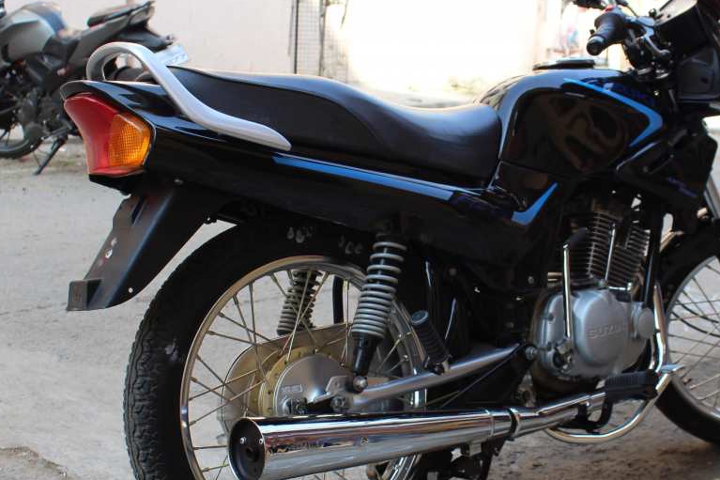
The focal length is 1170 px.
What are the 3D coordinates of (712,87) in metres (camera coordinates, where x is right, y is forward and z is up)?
(1.01, 3.33, 0.44)

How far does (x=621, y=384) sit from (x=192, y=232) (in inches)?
53.8

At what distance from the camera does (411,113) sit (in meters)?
2.89

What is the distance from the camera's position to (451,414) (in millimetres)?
2898

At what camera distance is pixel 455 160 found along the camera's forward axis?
2905mm

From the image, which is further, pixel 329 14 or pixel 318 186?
pixel 329 14

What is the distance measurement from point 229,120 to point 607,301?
122 cm

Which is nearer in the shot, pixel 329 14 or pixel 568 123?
pixel 568 123

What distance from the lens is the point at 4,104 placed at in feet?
30.5

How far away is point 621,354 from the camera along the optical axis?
3.25m

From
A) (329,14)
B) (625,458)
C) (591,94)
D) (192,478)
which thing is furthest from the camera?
(329,14)

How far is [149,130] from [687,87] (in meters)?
1.64

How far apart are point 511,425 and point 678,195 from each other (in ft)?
3.06

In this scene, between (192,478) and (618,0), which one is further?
(618,0)

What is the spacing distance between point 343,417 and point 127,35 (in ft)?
21.3

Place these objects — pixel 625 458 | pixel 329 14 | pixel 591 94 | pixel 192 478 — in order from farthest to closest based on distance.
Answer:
pixel 329 14
pixel 625 458
pixel 591 94
pixel 192 478

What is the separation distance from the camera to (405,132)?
281cm

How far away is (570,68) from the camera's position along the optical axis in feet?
10.5

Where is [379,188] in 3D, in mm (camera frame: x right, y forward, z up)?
(46, 2746, 120)

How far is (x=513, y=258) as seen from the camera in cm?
302

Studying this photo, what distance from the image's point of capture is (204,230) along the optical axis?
7014 millimetres

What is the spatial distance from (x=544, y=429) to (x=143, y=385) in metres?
1.13

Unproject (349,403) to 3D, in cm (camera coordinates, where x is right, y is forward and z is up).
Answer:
(-2, 279, -39)
